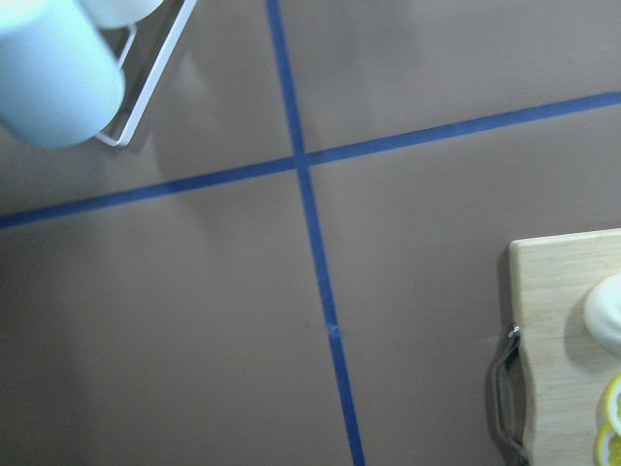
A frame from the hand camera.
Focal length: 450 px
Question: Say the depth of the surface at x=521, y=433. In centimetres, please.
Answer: ~35.8 centimetres

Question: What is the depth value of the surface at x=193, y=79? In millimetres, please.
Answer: ~345 millimetres

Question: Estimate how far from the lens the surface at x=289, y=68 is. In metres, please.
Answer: ~0.339 metres

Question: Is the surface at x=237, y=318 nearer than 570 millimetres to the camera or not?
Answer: yes

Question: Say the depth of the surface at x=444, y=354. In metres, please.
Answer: ~0.356 metres

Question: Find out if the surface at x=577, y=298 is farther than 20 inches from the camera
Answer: no

